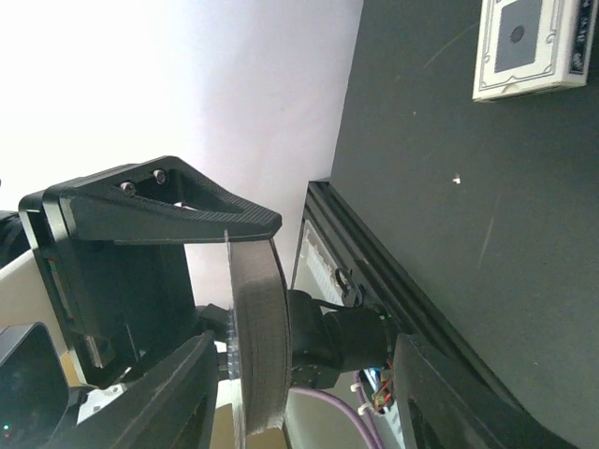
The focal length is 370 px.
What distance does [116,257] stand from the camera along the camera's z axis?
0.535 ft

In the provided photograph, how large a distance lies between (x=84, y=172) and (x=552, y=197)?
1.893ft

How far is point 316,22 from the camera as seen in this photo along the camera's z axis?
515 millimetres

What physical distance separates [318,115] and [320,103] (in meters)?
0.019

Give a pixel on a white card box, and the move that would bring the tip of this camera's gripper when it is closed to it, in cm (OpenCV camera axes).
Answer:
(533, 48), offset (13.6, -13.7, 11.5)

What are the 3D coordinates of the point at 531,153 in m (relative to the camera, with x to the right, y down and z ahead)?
(0.152, -0.047, 0.235)

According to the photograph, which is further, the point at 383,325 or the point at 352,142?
the point at 352,142

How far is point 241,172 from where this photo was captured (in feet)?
1.987

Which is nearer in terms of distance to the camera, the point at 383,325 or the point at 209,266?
the point at 383,325

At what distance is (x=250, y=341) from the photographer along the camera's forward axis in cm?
11.4

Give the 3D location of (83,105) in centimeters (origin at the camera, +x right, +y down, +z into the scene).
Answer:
(-29.1, -16.5, 49.7)

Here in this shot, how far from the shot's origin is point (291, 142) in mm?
600

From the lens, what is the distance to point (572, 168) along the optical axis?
210 millimetres

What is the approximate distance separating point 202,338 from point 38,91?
540 millimetres

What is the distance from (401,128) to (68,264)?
0.323 m

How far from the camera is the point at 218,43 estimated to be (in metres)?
0.499

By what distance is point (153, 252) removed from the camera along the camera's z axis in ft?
0.602

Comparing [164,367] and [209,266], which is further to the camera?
[209,266]
